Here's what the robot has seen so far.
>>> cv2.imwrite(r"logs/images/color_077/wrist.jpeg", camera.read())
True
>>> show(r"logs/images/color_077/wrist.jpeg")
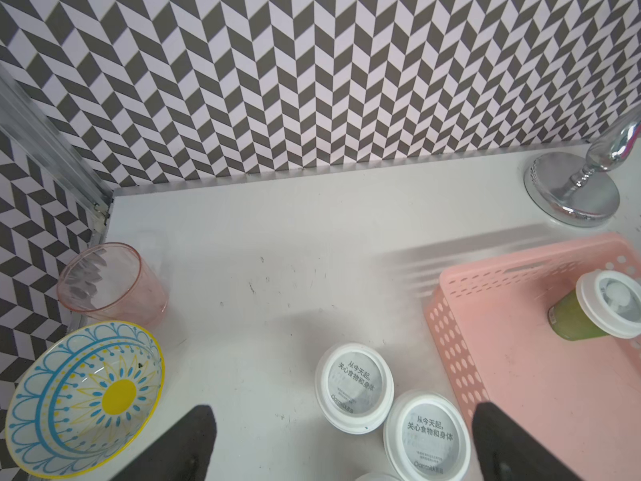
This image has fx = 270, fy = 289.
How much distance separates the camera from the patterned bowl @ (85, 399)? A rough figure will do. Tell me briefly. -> 27 centimeters, roughly.
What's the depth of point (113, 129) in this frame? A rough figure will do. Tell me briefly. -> Somewhere near 39 centimeters.
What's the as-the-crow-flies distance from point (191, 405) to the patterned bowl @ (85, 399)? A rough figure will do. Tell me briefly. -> Roughly 10 centimeters in a straight line.
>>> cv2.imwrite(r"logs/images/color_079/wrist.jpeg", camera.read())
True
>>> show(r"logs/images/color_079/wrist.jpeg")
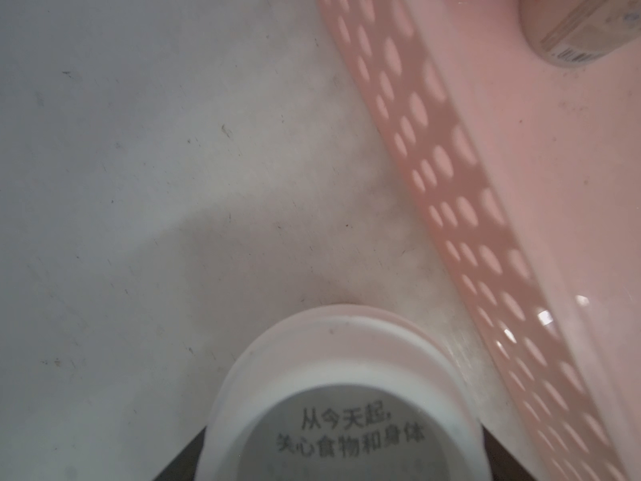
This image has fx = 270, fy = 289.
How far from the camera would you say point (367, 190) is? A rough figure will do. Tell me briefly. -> Estimated at 13 centimeters.
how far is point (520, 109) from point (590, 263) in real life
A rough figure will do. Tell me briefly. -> Close to 8 centimeters.
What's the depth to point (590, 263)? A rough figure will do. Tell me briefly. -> 13 centimeters or so.
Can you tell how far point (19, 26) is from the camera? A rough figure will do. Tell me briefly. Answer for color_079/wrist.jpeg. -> 13 centimeters.
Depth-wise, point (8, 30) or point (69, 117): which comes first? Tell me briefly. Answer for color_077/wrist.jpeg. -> Closer: point (8, 30)
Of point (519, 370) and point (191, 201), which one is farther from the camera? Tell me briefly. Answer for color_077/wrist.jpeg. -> Point (191, 201), by depth.
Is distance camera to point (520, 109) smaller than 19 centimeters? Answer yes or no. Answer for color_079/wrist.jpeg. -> Yes
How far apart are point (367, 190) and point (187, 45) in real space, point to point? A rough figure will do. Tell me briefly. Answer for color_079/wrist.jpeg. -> Straight line: 10 centimeters.
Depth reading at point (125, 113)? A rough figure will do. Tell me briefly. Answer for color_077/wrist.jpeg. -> Somewhere near 37 centimeters.
